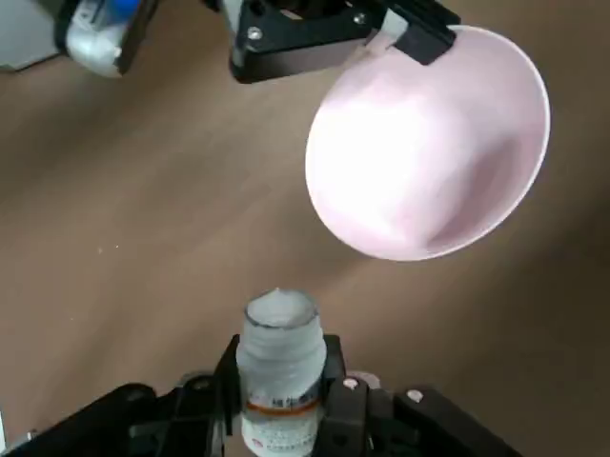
The photo places pixel (x=297, y=34) at a depth of 15.6 centimetres.
The photo places the box at (x=279, y=353) at a depth of 12.1 centimetres.
The photo places pixel (x=451, y=241) at a depth of 19.9 centimetres.
